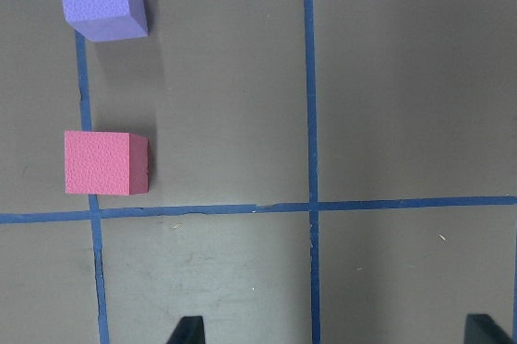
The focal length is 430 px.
The red-pink block at column 105, row 162 width?
1: 37 millimetres
2: 78 millimetres
Answer: 2
How much distance separates the camera from the red-pink block at column 105, row 162?
1: 712 millimetres
2: 408 millimetres
3: 134 millimetres
4: 234 millimetres
Answer: 2
Let me know the depth of the purple block at column 105, row 17.
1: 391 millimetres
2: 213 millimetres
3: 116 millimetres
4: 63 millimetres
Answer: 1
